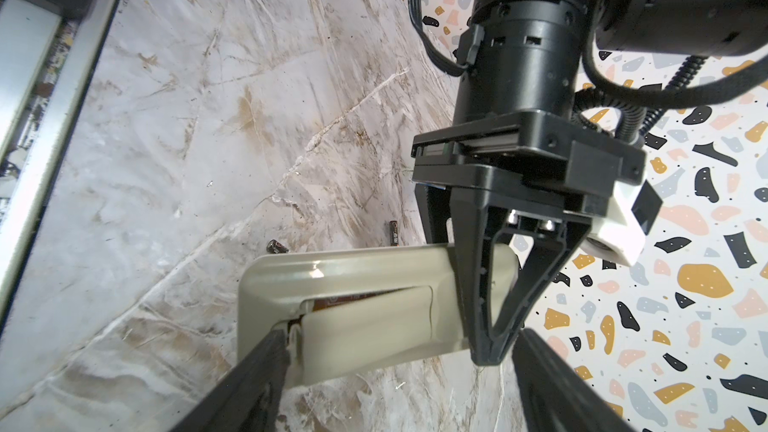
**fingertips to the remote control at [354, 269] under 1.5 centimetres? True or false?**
false

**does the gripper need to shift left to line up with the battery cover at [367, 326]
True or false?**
true

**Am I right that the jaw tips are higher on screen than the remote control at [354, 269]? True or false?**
false

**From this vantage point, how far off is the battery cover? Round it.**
11 centimetres

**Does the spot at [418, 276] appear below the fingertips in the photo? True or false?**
false

